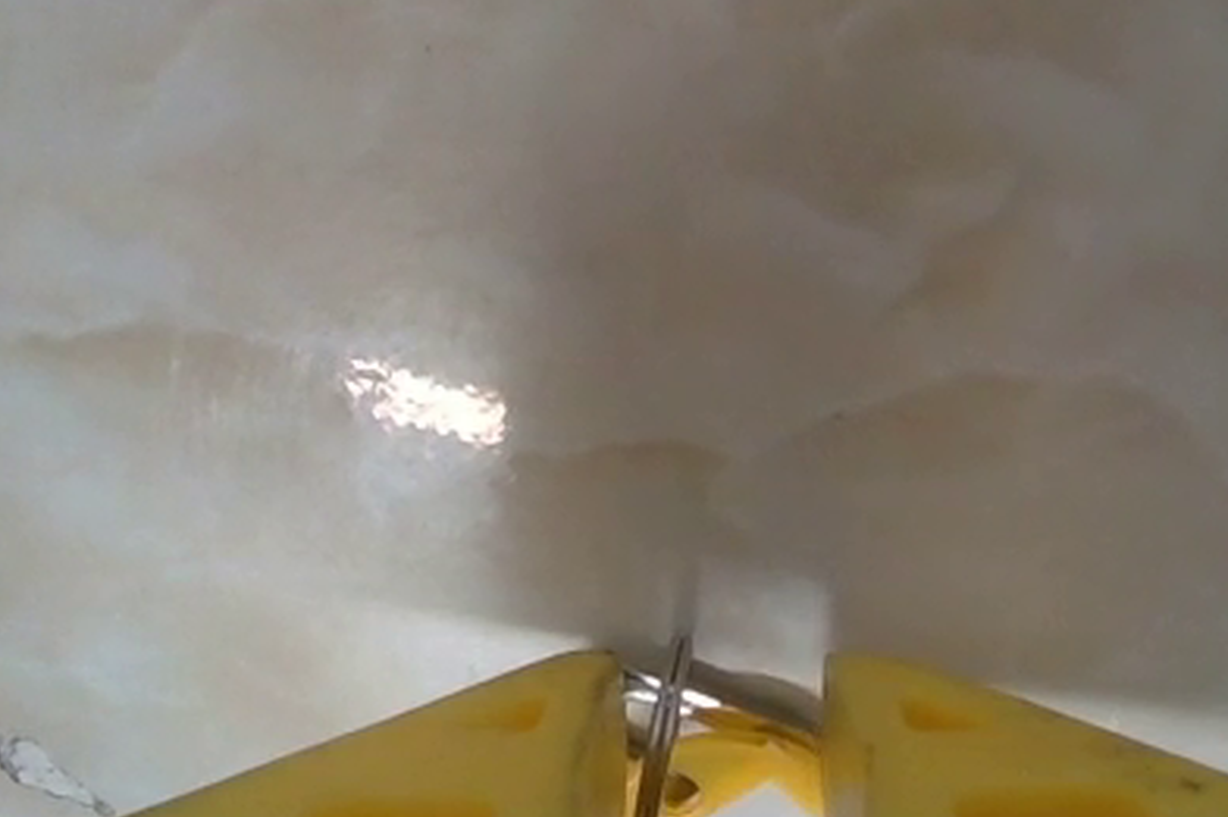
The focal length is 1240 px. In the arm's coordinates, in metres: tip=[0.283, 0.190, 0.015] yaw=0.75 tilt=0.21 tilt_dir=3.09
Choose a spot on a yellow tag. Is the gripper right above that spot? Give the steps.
Yellow tag: pixel (693, 781)
Spot straight below the gripper: (740, 645)
Error right in the image ≈ -0.003 m
Error up in the image ≈ -0.014 m
Image right, in the arm's axes = (cos(yaw), sin(yaw)) = (cos(0.75), sin(0.75)) = (0.732, 0.682)
Image up, in the arm's axes = (-sin(yaw), cos(yaw)) = (-0.682, 0.732)
Move = error right × image right + error up × image up = -0.003 × (0.732, 0.682) + (-0.014) × (-0.682, 0.732) = (0.007, -0.012) m
Target = tip + move = (0.283, 0.190) + (0.007, -0.012) = (0.290, 0.178) m
Length of the move = √(0.007² + (-0.012)²) = 0.014 m
Lined up (within 0.02 m)? 0.014 < 0.02, so yes
